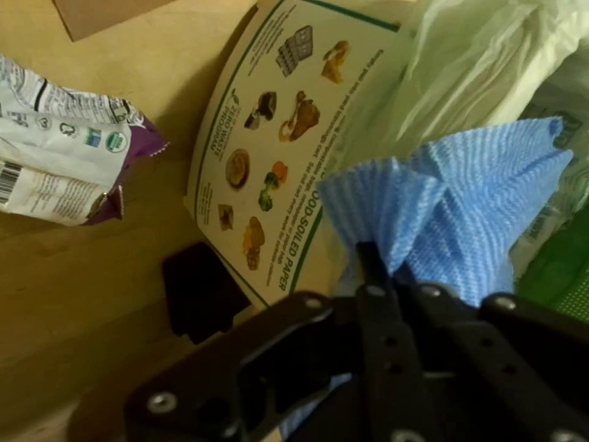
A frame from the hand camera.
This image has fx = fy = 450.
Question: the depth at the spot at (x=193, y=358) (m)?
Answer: 0.098 metres

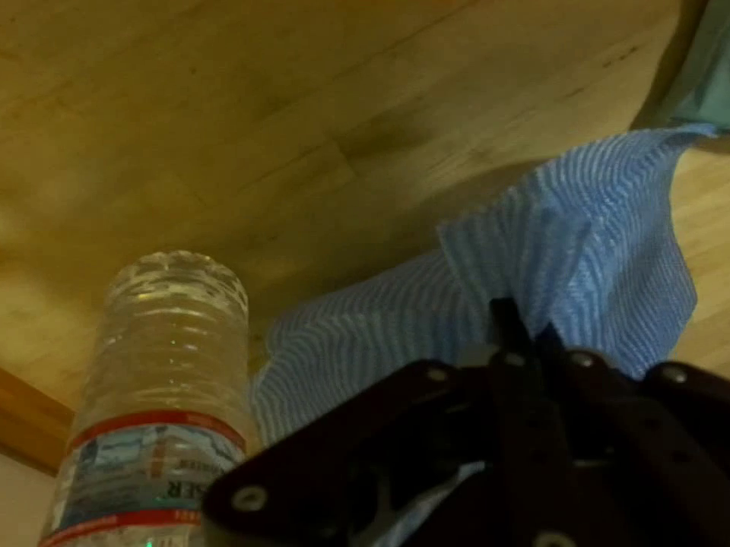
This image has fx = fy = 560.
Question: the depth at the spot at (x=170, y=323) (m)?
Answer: 0.229 metres

